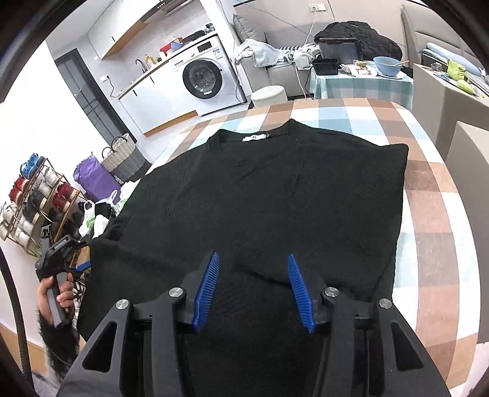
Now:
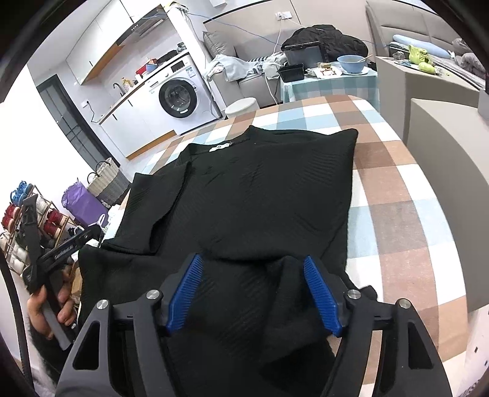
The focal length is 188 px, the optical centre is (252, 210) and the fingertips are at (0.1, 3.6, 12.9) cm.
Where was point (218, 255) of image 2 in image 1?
[253, 268]
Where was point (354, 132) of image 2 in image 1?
[405, 148]
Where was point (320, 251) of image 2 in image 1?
[371, 281]
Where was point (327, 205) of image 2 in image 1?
[378, 228]
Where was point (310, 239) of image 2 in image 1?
[360, 265]
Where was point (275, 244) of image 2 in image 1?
[321, 266]
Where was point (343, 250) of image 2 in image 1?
[392, 281]
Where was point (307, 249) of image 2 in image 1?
[356, 276]
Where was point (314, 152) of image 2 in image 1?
[363, 163]
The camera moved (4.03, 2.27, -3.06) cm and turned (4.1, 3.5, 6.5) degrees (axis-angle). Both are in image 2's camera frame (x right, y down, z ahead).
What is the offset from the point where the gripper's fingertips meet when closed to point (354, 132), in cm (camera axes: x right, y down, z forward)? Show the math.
Match in image 1: (405, 148)
Lens distortion: too large to triangulate
Estimated depth ≈ 24.7 cm
Right of the camera ≈ 16.0 cm
Down from the camera ≈ -12.4 cm
Offset = (right, down, depth) - fingertips = (16.0, -12.4, 24.7) - (0.1, 3.6, 12.9) = (15.9, -16.0, 11.8) cm
Between the fingers? no
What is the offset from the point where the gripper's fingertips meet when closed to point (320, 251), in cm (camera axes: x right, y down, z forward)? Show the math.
Match in image 1: (371, 281)
Lens distortion: too large to triangulate
Estimated depth ≈ 16.7 cm
Right of the camera ≈ 6.4 cm
Down from the camera ≈ 3.9 cm
Offset = (right, down, depth) - fingertips = (6.4, 3.9, 16.7) - (0.1, 3.6, 12.9) = (6.3, 0.3, 3.8) cm
Between the fingers? no
